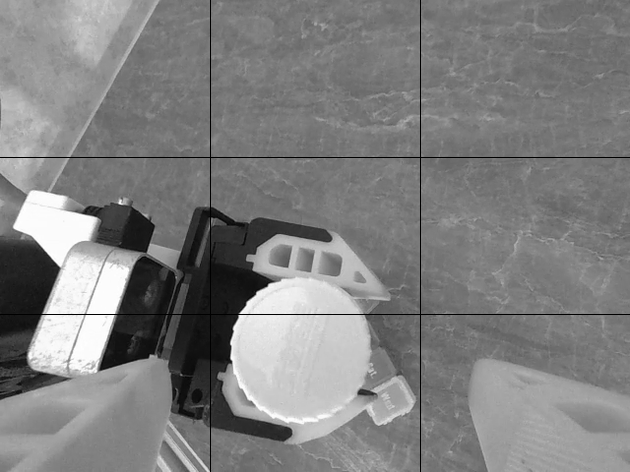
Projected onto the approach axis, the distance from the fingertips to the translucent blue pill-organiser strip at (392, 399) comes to 17 centimeters.
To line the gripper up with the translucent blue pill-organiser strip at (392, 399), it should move 6 centimeters right and 20 centimeters down.
